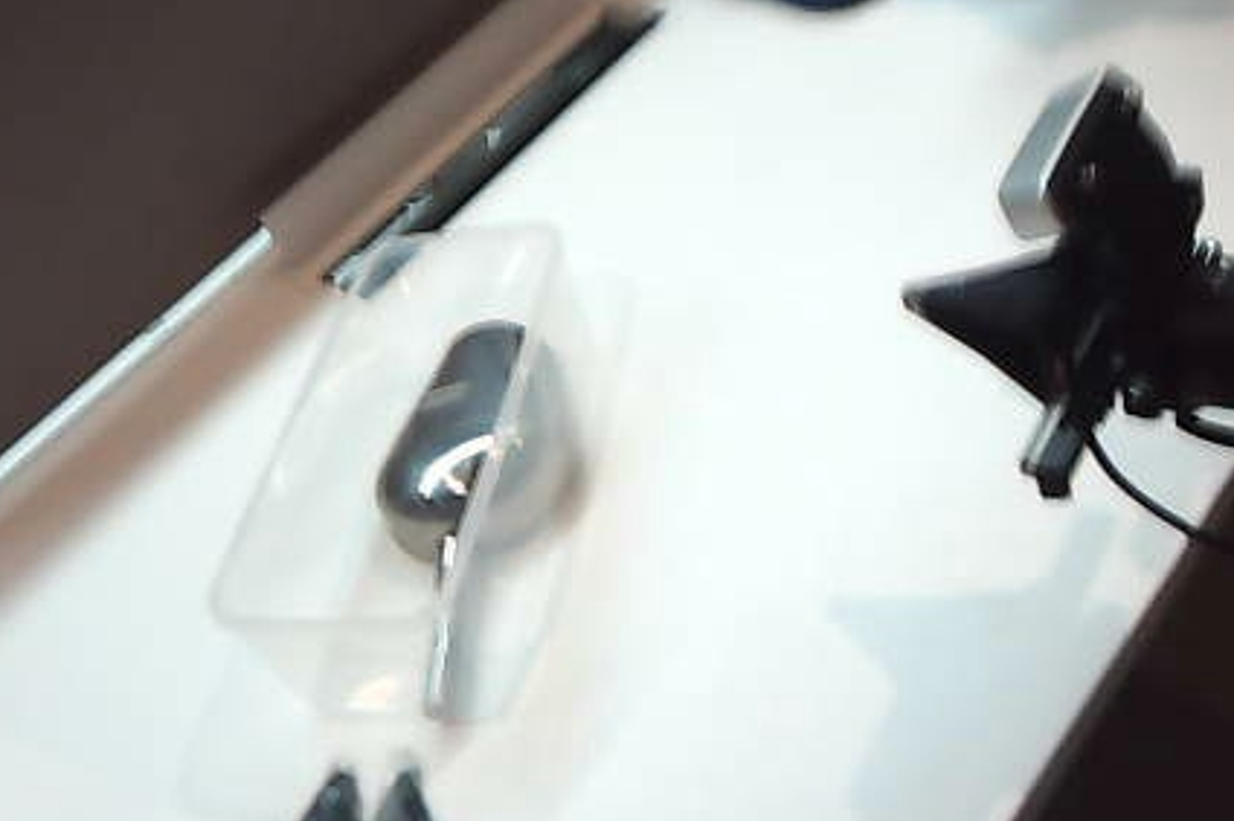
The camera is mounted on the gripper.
How long is the box, measured along its longest visible side (cm)? Tell me briefly.
Somewhere around 33.0 cm.

between the mount and the scoop which is further from camera
Answer in a sentence.
The farther one is the scoop.

